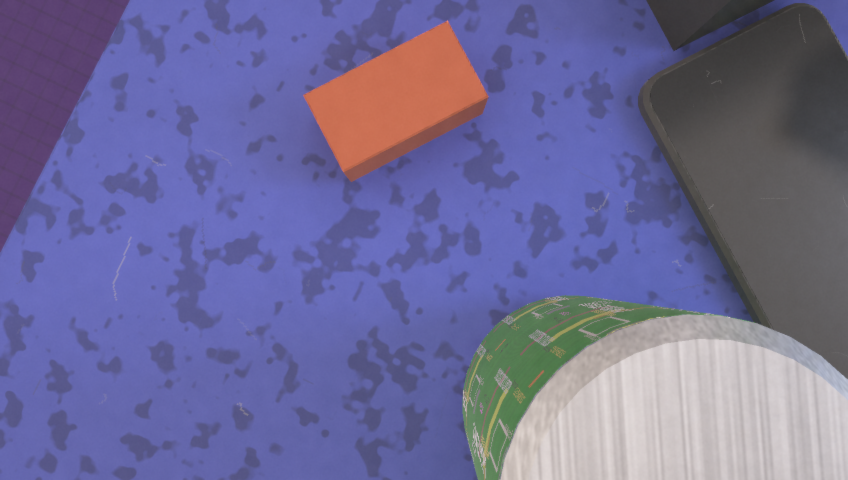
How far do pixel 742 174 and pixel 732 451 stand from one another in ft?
0.43

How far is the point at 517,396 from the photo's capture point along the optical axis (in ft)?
0.42

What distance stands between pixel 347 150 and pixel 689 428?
0.13 metres

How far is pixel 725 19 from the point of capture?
215mm

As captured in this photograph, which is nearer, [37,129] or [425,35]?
[425,35]

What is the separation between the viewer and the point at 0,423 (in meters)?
0.22

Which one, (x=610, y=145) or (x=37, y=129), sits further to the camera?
(x=37, y=129)

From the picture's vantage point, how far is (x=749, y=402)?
11.2 centimetres

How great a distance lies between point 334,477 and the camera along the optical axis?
0.22 m

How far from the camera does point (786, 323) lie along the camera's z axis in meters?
0.21

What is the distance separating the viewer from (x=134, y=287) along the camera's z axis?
223 mm

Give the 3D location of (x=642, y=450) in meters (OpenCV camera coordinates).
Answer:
(0.038, 0.037, 0.111)

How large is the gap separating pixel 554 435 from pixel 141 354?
0.537ft

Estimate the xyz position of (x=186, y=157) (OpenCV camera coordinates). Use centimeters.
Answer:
(-8.4, -2.9, 22.5)

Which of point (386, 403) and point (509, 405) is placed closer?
point (509, 405)

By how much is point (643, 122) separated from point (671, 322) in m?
0.13

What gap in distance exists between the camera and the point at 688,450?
11.1cm

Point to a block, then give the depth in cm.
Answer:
(398, 101), 20.3 cm
